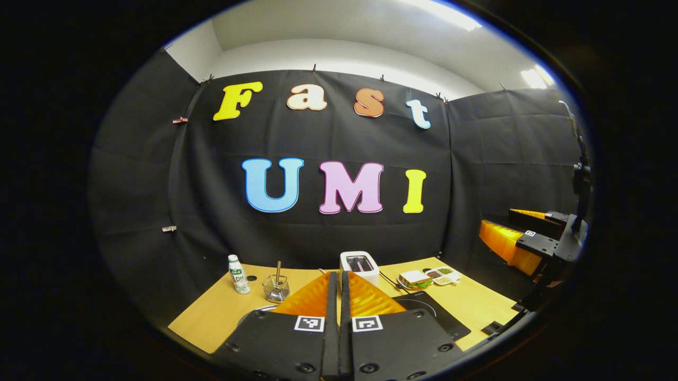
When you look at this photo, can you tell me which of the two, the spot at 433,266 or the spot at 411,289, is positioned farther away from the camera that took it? The spot at 433,266
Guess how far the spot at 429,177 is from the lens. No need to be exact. Around 104 centimeters
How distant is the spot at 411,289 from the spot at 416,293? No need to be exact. Around 5 centimeters
